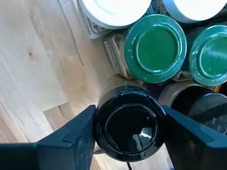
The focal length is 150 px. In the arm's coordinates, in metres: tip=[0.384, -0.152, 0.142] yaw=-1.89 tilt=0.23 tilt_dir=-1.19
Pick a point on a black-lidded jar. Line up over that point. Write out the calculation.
Black-lidded jar: pixel (129, 127)
Going straight down, the gripper lands at: (129, 111)
Gap right in the picture ≈ -0.006 m
Gap up in the picture ≈ -0.001 m
Picture right, in the arm's axes = (cos(yaw), sin(yaw)) = (cos(-1.89), sin(-1.89)) = (-0.314, -0.949)
Picture up, in the arm's axes = (-sin(yaw), cos(yaw)) = (0.949, -0.314)
Move = gap right × picture right + gap up × picture up = -0.006 × (-0.314, -0.949) + (-0.001) × (0.949, -0.314) = (0.001, 0.006) m
Goal = tip + move = (0.384, -0.152) + (0.001, 0.006) = (0.385, -0.146) m
Distance to move = √(0.001² + 0.006²) = 0.006 m
Lined up already (within 0.02 m)? 0.006 < 0.02, so yes
